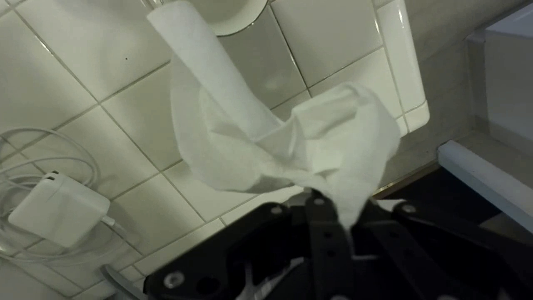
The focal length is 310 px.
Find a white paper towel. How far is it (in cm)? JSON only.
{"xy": [250, 153], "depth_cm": 16.8}
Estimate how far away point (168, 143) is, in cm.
39.3
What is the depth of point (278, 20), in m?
0.348
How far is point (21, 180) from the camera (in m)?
0.374
